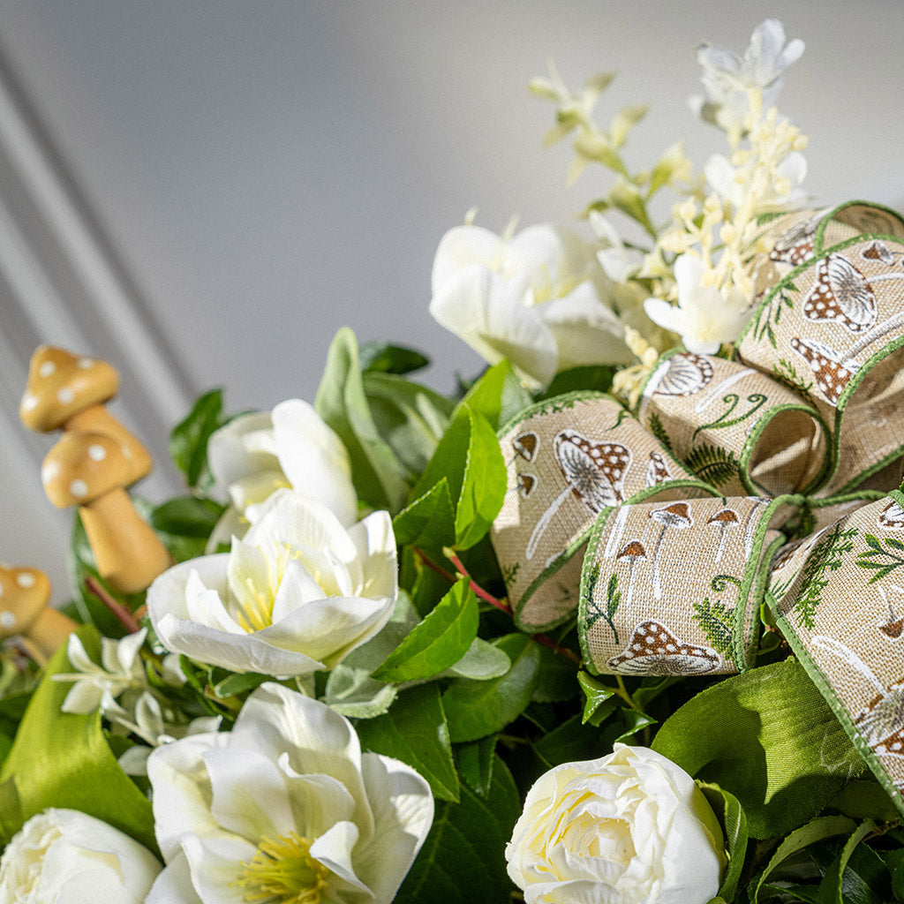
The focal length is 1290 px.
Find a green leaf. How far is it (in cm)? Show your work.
Location: (764, 745)
Edge pixels: (676, 711), (848, 779)
Apparent size = √((848 - 676)² + (779 - 711)²) = 185 px
True size ≈ 5.8 cm
Depth = focal length · true size / apparent size = 1290 · 5.8 / 185 = 40.4 cm
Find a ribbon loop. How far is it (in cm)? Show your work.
Location: (570, 495)
Edge pixels: (515, 616), (621, 405)
Apparent size = √((621 - 515)² + (616 - 405)²) = 236 px
True size ≈ 8.3 cm
Depth = focal length · true size / apparent size = 1290 · 8.3 / 236 = 45.4 cm
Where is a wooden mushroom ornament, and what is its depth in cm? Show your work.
Location: (104, 508)
Edge pixels: (64, 434), (147, 586)
Apparent size = √((147 - 64)² + (586 - 434)²) = 173 px
True size ≈ 7.2 cm
Depth = focal length · true size / apparent size = 1290 · 7.2 / 173 = 53.7 cm
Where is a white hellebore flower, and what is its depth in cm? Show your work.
Location: (281, 591)
Edge pixels: (154, 629), (395, 557)
Apparent size = √((395 - 154)² + (629 - 557)²) = 252 px
True size ≈ 8.7 cm
Depth = focal length · true size / apparent size = 1290 · 8.7 / 252 = 44.5 cm
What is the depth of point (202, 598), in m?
0.439
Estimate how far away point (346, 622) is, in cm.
42.8
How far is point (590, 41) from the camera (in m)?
0.716
